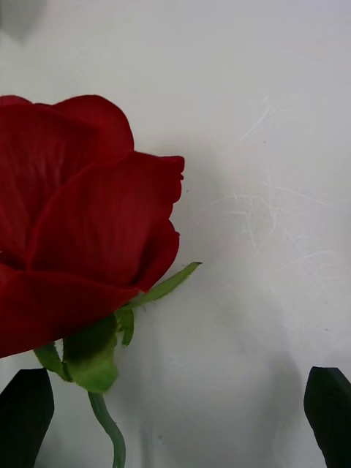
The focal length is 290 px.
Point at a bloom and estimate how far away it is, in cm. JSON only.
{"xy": [72, 219], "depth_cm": 6.6}
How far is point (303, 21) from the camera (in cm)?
12.1
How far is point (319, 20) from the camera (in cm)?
12.1
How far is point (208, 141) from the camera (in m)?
0.124
